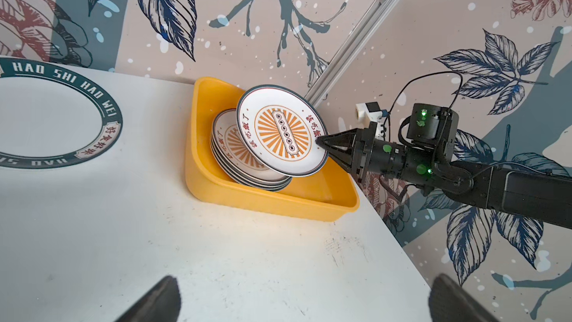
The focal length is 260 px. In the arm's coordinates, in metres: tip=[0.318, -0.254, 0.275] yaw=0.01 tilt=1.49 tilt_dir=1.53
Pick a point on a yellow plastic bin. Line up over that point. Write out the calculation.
Yellow plastic bin: pixel (275, 201)
Spot straight below the gripper: below the picture
Offset right in the picture ≈ 0.087 m
Offset up in the picture ≈ 0.254 m
Picture right, in the arm's axes = (cos(yaw), sin(yaw)) = (cos(0.01), sin(0.01)) = (1.000, 0.010)
Picture up, in the arm's axes = (-sin(yaw), cos(yaw)) = (-0.010, 1.000)
Move = offset right · picture right + offset up · picture up = 0.087 · (1.000, 0.010) + 0.254 · (-0.010, 1.000) = (0.084, 0.255) m
New position = tip + move = (0.318, -0.254) + (0.084, 0.255) = (0.402, 0.001) m
Distance to move = √(0.084² + 0.255²) = 0.268 m
Lined up before moving (within 0.02 m)? 0.268 ≥ 0.02, so no
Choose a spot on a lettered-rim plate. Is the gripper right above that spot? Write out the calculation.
Lettered-rim plate: pixel (26, 116)
Spot straight below the gripper: below the picture
Offset right in the picture ≈ -0.248 m
Offset up in the picture ≈ 0.239 m
Picture right, in the arm's axes = (cos(yaw), sin(yaw)) = (cos(0.01), sin(0.01)) = (1.000, 0.010)
Picture up, in the arm's axes = (-sin(yaw), cos(yaw)) = (-0.010, 1.000)
Move = offset right · picture right + offset up · picture up = -0.248 · (1.000, 0.010) + 0.239 · (-0.010, 1.000) = (-0.250, 0.237) m
New position = tip + move = (0.318, -0.254) + (-0.250, 0.237) = (0.068, -0.017) m
Distance to move = √((-0.250)² + 0.237²) = 0.344 m
Lined up (within 0.02 m)? 0.344 ≥ 0.02, so no
